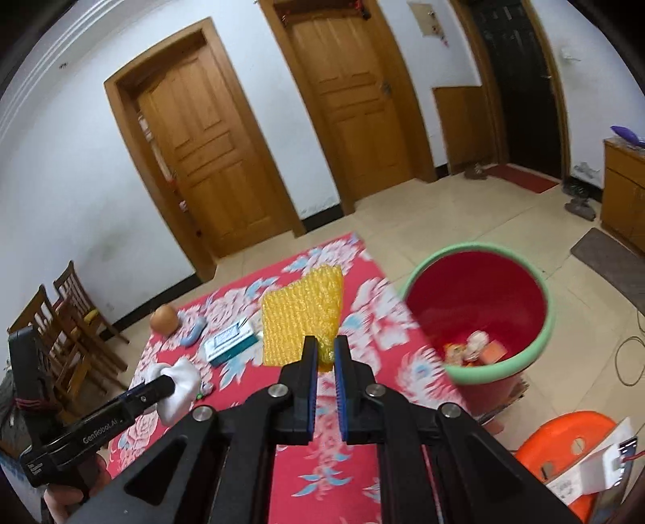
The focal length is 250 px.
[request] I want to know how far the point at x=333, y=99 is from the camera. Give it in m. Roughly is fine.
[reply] 1.67 meters
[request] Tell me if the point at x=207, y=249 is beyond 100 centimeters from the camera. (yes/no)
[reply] yes
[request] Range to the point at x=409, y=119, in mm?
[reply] 1779 millimeters
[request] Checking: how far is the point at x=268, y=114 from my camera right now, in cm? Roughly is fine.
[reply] 145 centimeters
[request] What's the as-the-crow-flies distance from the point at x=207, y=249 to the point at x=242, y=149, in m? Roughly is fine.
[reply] 0.98 meters
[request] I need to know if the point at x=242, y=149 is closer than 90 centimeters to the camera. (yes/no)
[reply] no
